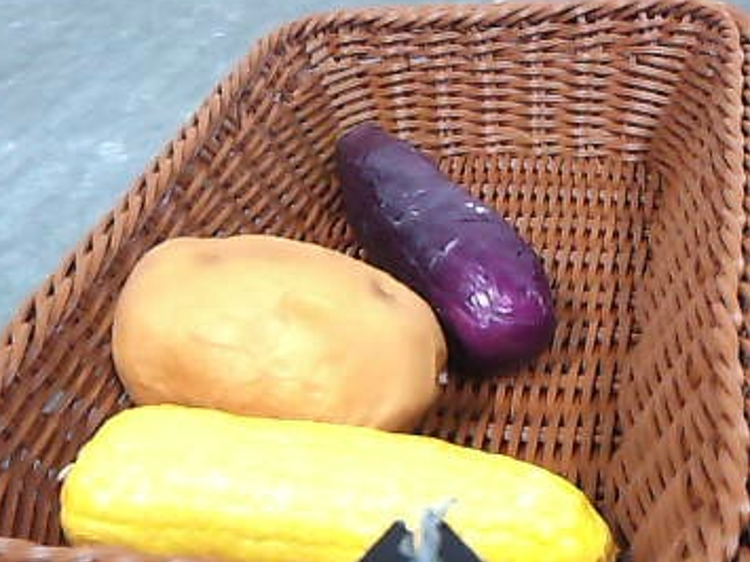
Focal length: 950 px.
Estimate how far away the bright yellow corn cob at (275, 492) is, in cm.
22.0
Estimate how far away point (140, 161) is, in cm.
44.6
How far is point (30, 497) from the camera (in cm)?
23.3
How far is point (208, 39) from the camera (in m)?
0.550
